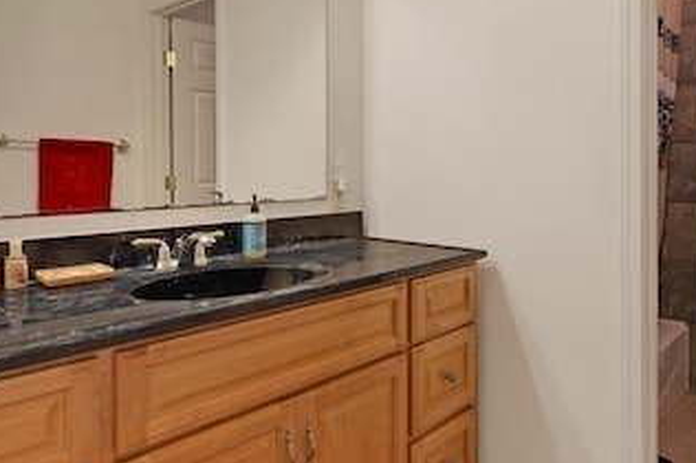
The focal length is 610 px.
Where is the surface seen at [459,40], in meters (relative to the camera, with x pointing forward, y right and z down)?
(1.96, 0.37, -0.64)

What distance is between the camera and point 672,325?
2.97 m

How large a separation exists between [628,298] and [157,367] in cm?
120

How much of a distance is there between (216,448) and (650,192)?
1250 mm

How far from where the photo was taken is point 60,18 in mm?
1568

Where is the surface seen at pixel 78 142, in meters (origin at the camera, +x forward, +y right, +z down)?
(1.63, -0.71, -0.24)

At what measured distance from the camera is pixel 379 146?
226 cm

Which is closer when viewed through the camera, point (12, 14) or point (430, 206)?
point (12, 14)

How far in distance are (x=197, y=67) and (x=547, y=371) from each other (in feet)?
4.59

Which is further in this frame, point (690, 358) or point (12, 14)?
point (690, 358)

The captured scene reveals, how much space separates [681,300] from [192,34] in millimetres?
2646

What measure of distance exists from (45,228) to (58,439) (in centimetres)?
69

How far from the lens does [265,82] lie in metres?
2.05

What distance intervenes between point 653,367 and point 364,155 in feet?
3.94

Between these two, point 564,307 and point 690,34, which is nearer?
point 564,307

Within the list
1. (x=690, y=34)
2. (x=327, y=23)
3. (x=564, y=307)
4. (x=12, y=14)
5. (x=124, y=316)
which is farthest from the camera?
(x=690, y=34)

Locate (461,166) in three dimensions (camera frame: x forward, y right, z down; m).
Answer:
(2.00, 0.38, -0.22)

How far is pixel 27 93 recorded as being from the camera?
1544 millimetres

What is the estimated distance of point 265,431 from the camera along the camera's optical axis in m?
1.38

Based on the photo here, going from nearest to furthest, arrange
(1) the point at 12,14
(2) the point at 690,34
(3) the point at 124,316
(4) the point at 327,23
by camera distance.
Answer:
(3) the point at 124,316 → (1) the point at 12,14 → (4) the point at 327,23 → (2) the point at 690,34

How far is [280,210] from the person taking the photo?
6.93ft

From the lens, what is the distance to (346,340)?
5.08ft

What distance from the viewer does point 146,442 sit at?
1.18m
